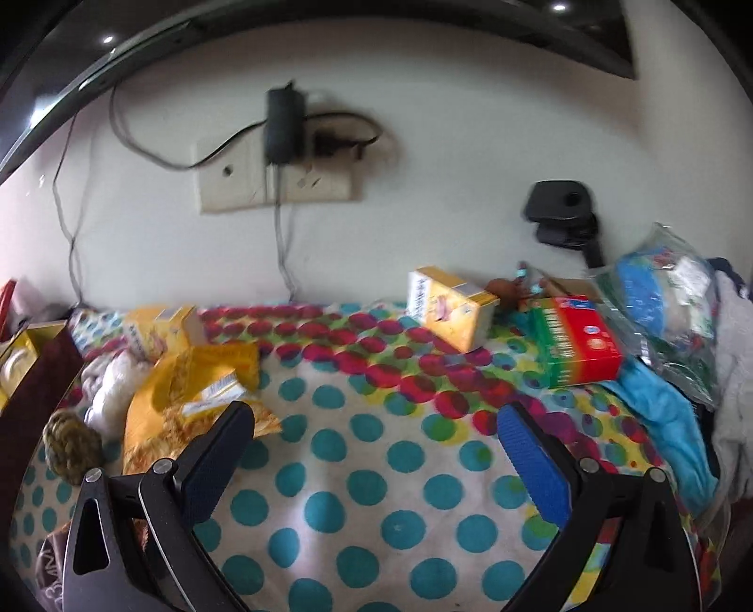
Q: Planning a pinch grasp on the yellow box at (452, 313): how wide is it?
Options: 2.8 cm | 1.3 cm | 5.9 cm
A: 5.9 cm
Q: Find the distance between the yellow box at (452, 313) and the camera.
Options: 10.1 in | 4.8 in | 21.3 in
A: 10.1 in
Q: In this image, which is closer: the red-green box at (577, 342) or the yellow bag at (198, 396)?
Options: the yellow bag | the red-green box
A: the yellow bag
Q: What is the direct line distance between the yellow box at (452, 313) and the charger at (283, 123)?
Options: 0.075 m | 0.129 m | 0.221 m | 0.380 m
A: 0.221 m
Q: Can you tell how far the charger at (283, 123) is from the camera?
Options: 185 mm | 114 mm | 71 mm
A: 185 mm
